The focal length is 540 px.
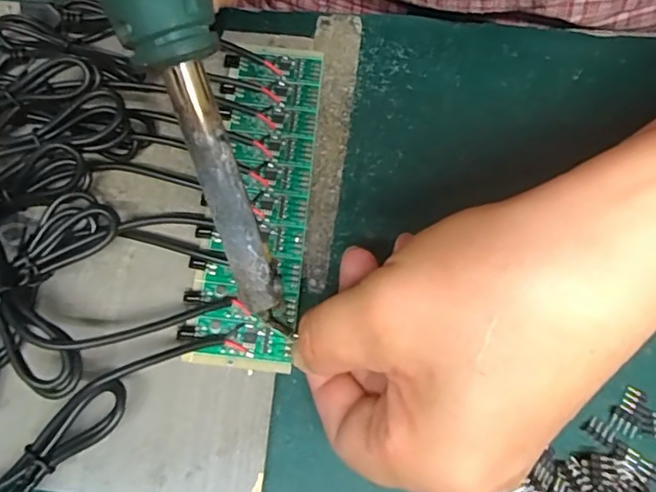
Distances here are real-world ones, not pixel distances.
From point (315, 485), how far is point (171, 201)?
0.407ft

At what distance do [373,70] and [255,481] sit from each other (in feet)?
0.602

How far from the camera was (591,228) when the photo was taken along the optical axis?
0.137 metres

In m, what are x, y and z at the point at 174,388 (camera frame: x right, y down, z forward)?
(-0.058, 0.054, 0.203)

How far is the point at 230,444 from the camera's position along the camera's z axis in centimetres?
20.0

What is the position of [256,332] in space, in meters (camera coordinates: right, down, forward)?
(-0.028, 0.033, 0.209)

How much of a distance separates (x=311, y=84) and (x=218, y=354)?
125 millimetres

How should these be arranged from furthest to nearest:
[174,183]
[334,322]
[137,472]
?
1. [174,183]
2. [137,472]
3. [334,322]

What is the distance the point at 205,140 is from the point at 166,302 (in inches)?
3.13

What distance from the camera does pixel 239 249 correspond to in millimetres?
172

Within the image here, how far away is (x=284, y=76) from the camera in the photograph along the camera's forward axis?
0.784 ft

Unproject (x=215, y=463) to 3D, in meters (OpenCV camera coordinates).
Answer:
(-0.041, 0.078, 0.197)

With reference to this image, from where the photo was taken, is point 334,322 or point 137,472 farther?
point 137,472

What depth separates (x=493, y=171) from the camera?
0.239 meters

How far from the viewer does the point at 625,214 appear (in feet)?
0.452

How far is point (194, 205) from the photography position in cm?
22.2

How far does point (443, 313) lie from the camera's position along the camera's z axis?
14.5 cm

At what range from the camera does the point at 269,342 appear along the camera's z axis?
20.9cm

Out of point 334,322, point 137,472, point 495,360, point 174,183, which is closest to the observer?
point 495,360

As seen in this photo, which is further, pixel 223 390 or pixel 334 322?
pixel 223 390

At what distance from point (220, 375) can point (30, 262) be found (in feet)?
0.271

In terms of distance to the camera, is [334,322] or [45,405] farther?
[45,405]

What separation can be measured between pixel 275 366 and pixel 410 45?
0.163 metres
